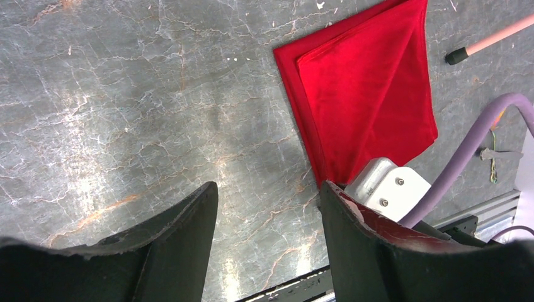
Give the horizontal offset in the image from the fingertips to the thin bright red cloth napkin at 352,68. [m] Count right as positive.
+0.105
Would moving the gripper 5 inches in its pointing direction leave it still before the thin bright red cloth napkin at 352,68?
yes
